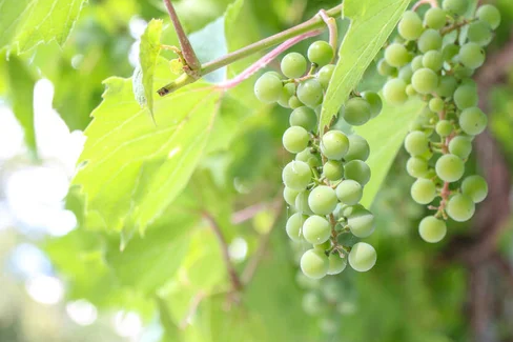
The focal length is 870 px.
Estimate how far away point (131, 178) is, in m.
0.43
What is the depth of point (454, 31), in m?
0.40
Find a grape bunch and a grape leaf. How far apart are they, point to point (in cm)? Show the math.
Grape bunch: at (447, 102), depth ~ 38.9 cm
Grape leaf: at (386, 141), depth ~ 42.2 cm
Gap across the image ~ 3.0 cm
Depth gap = 42.2 - 38.9 = 3.3 cm
Straight-line distance = sqrt(gap across the image**2 + depth gap**2) = sqrt(3.0**2 + 3.3**2) = 4.5 cm
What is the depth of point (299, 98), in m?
0.35
